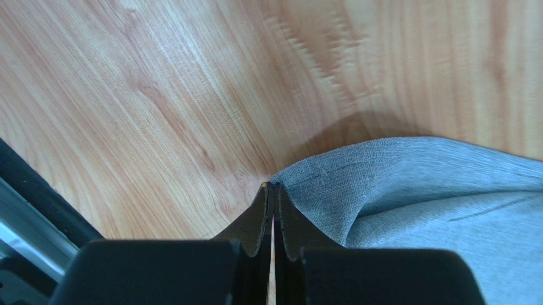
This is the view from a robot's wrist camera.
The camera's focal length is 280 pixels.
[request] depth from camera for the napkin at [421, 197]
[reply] Around 17 cm.
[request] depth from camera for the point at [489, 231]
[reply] Around 19 cm.
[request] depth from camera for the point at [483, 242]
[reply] Around 20 cm.
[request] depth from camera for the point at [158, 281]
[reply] Around 3 cm.
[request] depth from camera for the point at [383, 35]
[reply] Around 13 cm.
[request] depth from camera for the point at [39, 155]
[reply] Around 14 cm.
